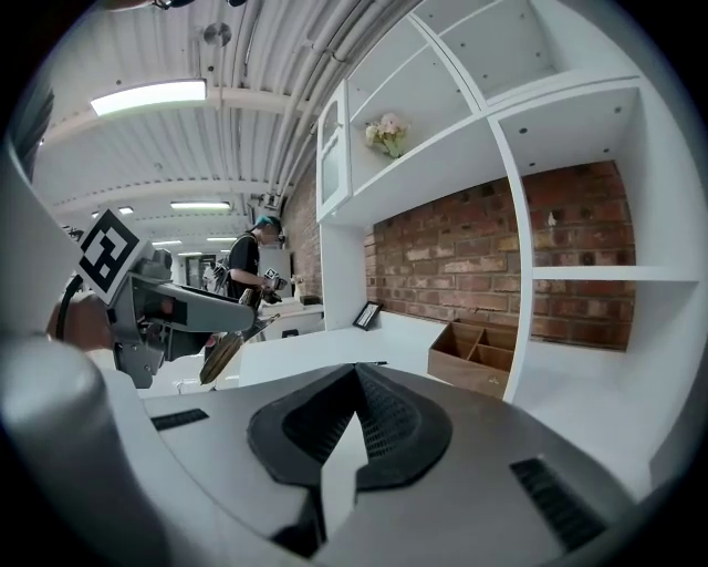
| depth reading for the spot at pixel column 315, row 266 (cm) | 176 |
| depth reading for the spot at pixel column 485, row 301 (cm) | 45 |
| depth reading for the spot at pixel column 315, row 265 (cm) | 176 |
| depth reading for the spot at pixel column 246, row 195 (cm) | 297 |
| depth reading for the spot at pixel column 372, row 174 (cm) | 53 |
